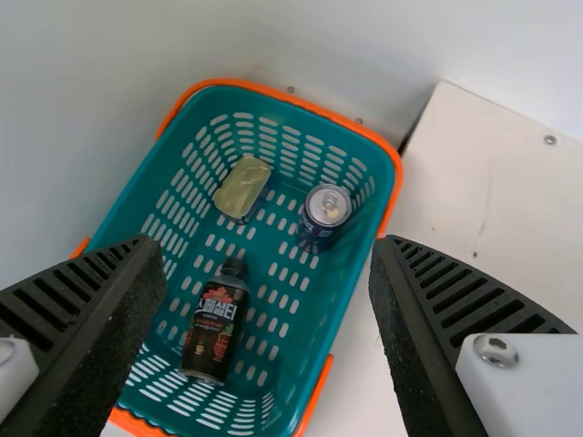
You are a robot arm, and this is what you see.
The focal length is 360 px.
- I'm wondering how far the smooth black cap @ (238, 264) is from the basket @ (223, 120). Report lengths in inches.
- 7.9in.
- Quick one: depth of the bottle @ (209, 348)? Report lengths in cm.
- 42.9cm.
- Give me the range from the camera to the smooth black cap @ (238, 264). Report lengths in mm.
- 508mm.
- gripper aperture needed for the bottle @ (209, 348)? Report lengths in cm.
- 6.4cm.
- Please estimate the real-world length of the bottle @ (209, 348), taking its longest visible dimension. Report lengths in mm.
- 162mm.
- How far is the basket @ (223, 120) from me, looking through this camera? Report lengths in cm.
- 47.4cm.
